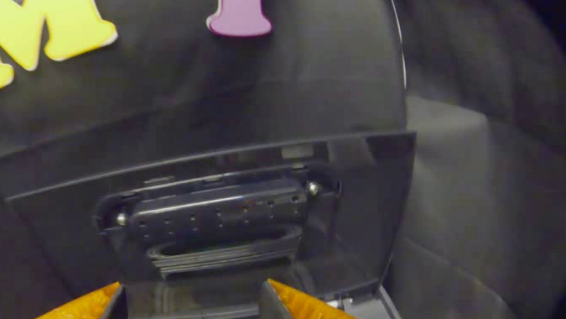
<question>how about the booth wall at <324, 69>, is it farther than 1200 mm from the camera
Options: No | Yes</question>
<answer>No</answer>
<question>Estimate depth: point <134, 35>.
Options: 232 mm | 383 mm</question>
<answer>383 mm</answer>
<question>Who is nearer to the camera, point <315, 120> or point <89, 1>?
Options: point <315, 120> | point <89, 1></question>
<answer>point <89, 1></answer>
<question>Point <48, 40>: more than 100 mm from the lens or not?
Options: Yes | No</question>
<answer>Yes</answer>
<question>What is the depth value of point <321, 68>?
Options: 543 mm | 1104 mm</question>
<answer>543 mm</answer>
